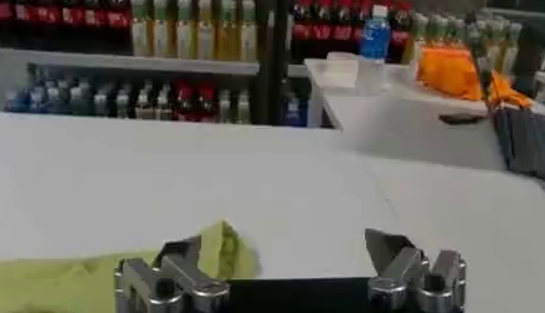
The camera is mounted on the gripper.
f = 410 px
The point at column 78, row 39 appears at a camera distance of 1.39 m.
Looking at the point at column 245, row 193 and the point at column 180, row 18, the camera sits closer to the point at column 245, row 193.
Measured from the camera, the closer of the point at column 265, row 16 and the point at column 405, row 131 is the point at column 405, row 131.
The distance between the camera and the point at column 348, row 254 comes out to 0.45 m.
